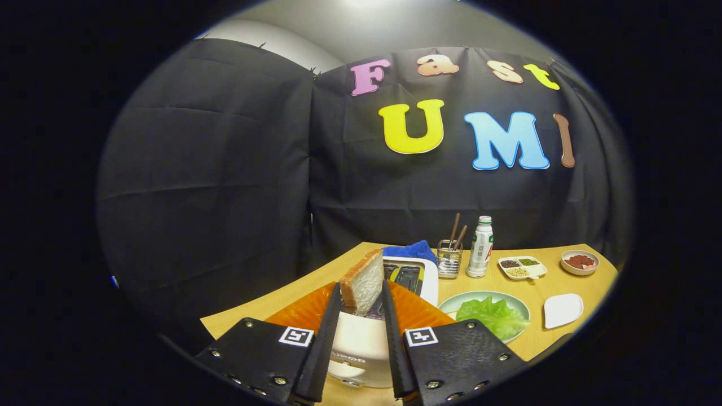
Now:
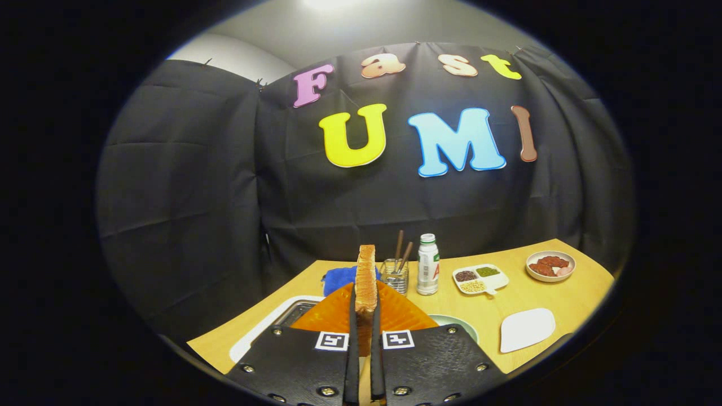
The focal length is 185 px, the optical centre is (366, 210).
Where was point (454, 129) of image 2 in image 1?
[505, 130]
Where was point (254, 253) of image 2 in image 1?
[297, 231]
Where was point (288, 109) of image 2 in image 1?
[346, 97]
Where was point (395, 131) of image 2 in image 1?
[451, 125]
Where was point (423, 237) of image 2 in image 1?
[481, 217]
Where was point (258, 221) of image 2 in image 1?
[306, 200]
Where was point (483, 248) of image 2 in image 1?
[522, 244]
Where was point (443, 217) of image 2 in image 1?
[491, 208]
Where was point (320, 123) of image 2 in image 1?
[380, 111]
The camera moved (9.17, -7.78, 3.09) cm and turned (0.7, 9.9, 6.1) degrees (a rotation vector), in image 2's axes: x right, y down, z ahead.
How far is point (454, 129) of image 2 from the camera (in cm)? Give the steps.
Match in image 1: (505, 130)
Lens distortion: too large to triangulate
Depth by eye ≈ 60.3 cm
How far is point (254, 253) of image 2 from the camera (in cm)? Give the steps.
Match in image 1: (297, 231)
Lens distortion: too large to triangulate
Depth by eye ≈ 90.3 cm
